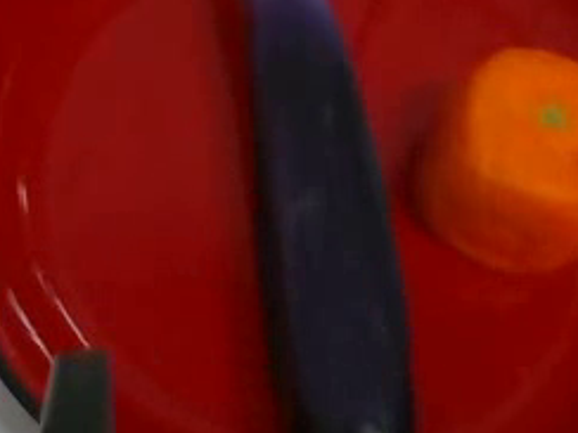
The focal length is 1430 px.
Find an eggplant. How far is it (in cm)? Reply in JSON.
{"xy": [330, 273], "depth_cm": 39.7}
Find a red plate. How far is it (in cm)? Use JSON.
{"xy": [88, 117], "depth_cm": 45.4}
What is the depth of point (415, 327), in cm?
43.6
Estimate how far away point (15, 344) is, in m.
0.40
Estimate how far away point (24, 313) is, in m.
0.42
